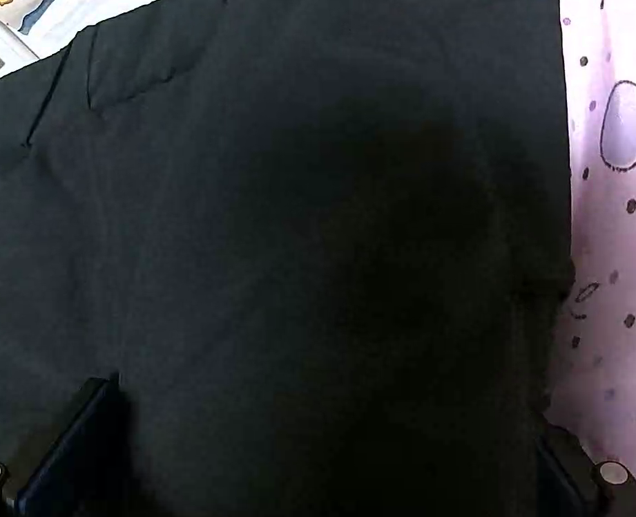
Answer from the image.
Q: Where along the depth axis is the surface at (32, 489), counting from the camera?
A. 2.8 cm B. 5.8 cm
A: B. 5.8 cm
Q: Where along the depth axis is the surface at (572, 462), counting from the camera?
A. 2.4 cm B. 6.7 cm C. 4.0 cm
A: B. 6.7 cm
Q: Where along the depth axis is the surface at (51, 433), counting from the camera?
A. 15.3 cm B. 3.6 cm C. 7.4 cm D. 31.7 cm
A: C. 7.4 cm
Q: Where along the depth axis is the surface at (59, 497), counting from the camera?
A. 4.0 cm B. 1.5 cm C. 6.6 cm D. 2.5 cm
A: C. 6.6 cm
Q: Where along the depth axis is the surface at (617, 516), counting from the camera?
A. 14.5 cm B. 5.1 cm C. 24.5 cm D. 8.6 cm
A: B. 5.1 cm
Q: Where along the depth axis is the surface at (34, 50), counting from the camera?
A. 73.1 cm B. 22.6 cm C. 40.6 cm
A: C. 40.6 cm
